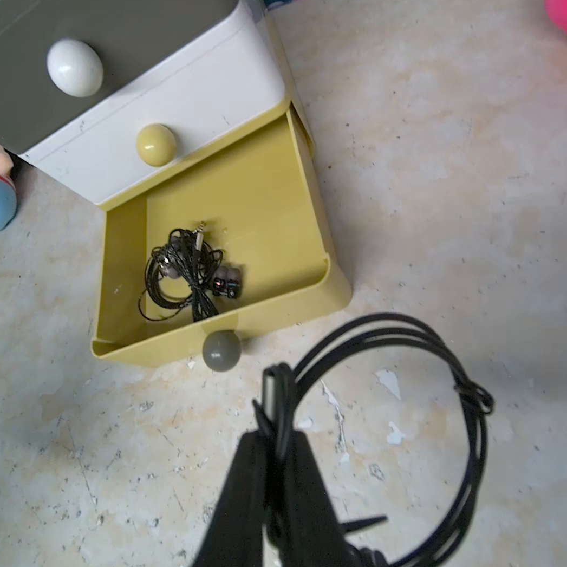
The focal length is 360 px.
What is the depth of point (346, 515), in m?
0.220
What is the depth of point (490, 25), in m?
0.311
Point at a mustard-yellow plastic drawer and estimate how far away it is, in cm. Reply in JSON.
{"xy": [248, 190], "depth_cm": 35.0}
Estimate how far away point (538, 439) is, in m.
0.196
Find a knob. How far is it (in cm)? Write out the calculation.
Pixel: (75, 64)
Opposite edges: (56, 86), (93, 49)
Size in the image = √((93 - 56)² + (86 - 49)²) = 52 px
True size ≈ 2.8 cm
Depth = focal length × true size / size in the image = 360 × 2.8 / 52 = 19.4 cm
